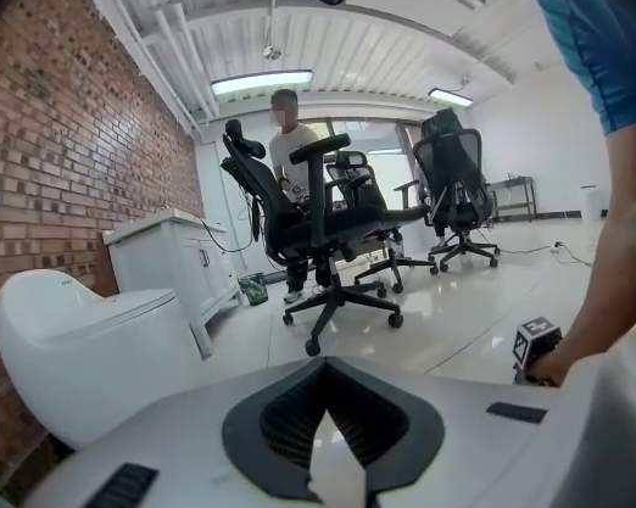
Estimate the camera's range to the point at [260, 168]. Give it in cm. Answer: 89.7
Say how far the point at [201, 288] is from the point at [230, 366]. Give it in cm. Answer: 51.7
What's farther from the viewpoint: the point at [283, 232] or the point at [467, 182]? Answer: point at [467, 182]
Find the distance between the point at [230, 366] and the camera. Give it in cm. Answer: 72.1
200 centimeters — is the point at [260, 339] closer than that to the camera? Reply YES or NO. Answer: YES
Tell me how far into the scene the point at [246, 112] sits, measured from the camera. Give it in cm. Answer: 245.4
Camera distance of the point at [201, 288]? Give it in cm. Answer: 99.9
